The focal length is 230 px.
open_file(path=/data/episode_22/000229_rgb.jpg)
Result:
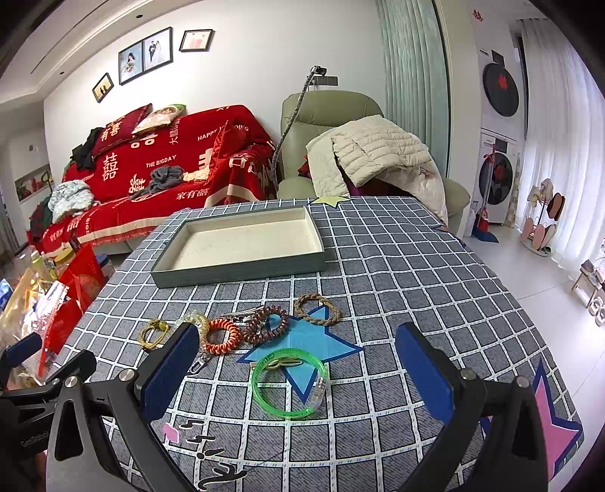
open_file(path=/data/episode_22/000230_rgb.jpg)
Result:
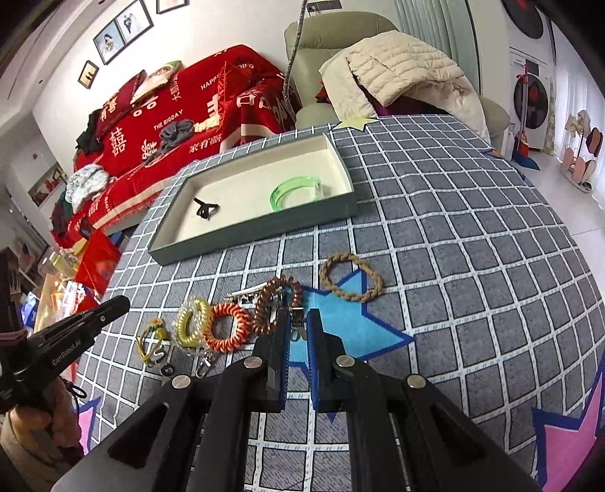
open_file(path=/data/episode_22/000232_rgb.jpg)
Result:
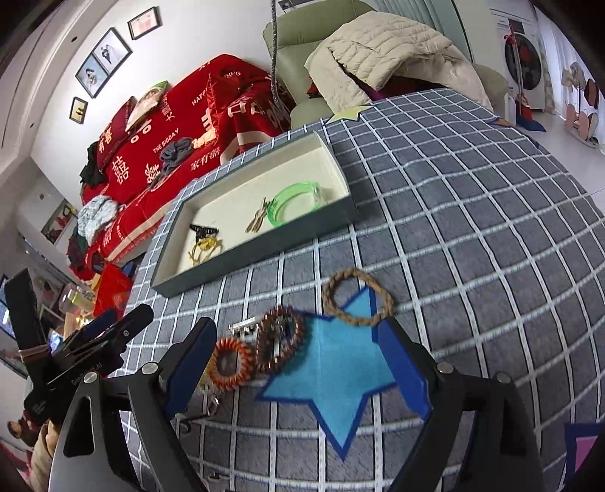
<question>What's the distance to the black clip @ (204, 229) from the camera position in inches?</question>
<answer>13</answer>
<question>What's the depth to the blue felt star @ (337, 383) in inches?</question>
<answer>6</answer>
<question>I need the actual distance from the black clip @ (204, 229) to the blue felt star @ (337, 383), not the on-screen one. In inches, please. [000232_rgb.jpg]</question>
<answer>11</answer>
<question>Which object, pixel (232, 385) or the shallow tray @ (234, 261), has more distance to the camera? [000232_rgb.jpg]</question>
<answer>shallow tray @ (234, 261)</answer>
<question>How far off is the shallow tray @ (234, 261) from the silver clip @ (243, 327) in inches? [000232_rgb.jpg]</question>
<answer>3</answer>
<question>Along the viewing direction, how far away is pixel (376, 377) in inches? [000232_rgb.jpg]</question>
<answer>6</answer>
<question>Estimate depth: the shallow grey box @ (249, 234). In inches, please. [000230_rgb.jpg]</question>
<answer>11</answer>
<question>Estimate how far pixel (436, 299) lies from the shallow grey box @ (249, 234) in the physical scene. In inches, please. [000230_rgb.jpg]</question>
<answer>8</answer>
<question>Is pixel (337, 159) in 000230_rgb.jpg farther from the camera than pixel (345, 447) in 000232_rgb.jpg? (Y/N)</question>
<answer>Y</answer>
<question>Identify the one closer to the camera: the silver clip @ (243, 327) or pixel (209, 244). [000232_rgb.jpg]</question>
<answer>silver clip @ (243, 327)</answer>
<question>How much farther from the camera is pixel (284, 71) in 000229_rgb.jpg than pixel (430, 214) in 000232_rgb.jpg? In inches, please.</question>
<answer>50</answer>
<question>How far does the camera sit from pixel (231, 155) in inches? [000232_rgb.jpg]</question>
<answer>38</answer>
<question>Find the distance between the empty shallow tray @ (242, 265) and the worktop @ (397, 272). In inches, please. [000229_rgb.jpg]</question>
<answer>10</answer>
